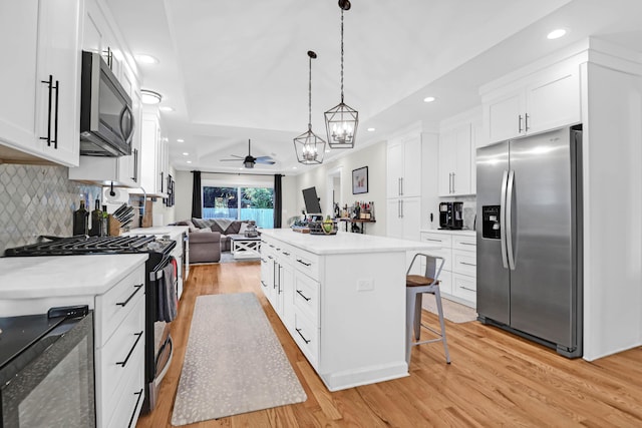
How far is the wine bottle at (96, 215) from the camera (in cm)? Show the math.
Edge pixels: (97, 199), (94, 236)
Real size ≈ 29.7 cm
Size in pixels = sqrt((97 - 94)^2 + (236 - 199)^2) = 37 px
Focal length ≈ 330 px
Distance = focal length * real size / size in pixels = 330 * 29.7 / 37 = 264.9 cm
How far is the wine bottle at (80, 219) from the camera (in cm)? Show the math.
Edge pixels: (81, 199), (81, 235)
Real size ≈ 25.8 cm
Size in pixels = 235 - 199 = 36 px
Distance = focal length * real size / size in pixels = 330 * 25.8 / 36 = 236.5 cm
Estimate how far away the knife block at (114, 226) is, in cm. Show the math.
Edge pixels: (112, 214), (112, 236)
Real size ≈ 19.1 cm
Size in pixels = 236 - 214 = 22 px
Distance = focal length * real size / size in pixels = 330 * 19.1 / 22 = 286.5 cm
